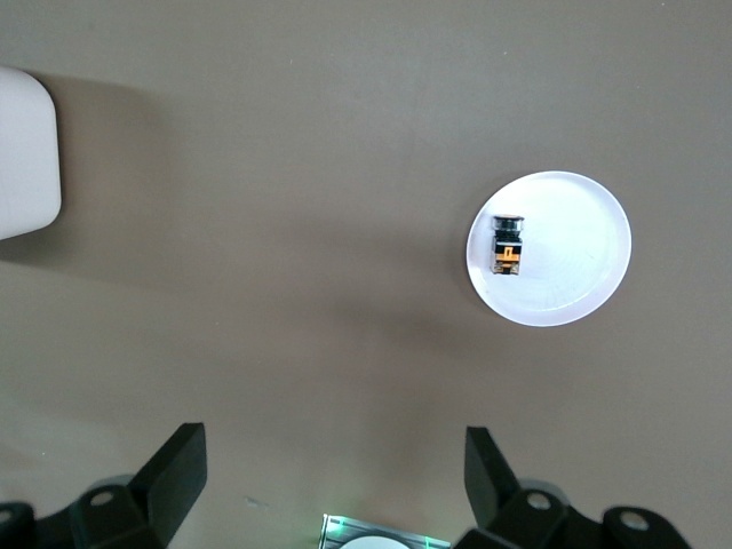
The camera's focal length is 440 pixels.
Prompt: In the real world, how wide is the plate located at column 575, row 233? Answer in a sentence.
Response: The width across the plate located at column 575, row 233 works out to 187 mm.

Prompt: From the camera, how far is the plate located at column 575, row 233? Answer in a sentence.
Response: The distance from the camera to the plate located at column 575, row 233 is 518 mm.

